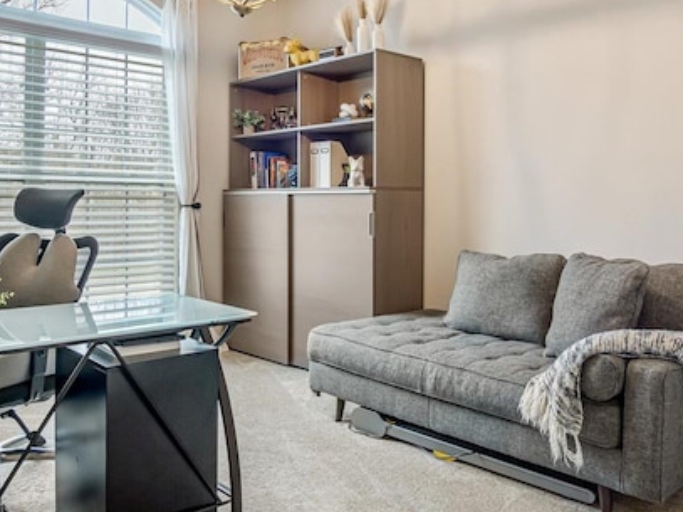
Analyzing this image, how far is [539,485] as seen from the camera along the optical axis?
2.55m

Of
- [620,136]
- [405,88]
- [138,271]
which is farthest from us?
[138,271]

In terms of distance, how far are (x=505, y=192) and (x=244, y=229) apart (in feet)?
6.77

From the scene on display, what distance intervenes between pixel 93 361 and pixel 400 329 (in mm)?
1614

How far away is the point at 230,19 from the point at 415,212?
221 cm

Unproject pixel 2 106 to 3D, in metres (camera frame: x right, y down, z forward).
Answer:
(-2.03, -0.91, 4.14)

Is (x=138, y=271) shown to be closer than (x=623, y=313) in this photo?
No

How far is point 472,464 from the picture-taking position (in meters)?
2.82

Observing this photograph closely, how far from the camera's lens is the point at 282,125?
16.2 feet

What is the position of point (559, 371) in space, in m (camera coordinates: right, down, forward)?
(0.78, 0.41, 2.31)

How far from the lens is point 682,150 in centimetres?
291

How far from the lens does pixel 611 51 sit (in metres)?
3.14

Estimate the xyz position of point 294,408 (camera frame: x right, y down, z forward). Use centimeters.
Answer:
(-24, 81, 364)

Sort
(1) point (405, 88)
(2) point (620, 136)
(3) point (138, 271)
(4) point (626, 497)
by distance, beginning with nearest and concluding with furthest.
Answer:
(4) point (626, 497) < (2) point (620, 136) < (1) point (405, 88) < (3) point (138, 271)

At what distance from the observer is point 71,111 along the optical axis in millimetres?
4413

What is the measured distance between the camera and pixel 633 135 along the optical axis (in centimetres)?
308

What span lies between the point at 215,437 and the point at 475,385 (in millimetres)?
995

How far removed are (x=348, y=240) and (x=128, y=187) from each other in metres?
1.67

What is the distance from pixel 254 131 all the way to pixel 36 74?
4.87 ft

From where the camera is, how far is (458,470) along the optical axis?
2.79 metres

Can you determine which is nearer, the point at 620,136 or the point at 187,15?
the point at 620,136

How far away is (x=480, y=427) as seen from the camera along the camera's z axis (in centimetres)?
265

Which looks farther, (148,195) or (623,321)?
(148,195)
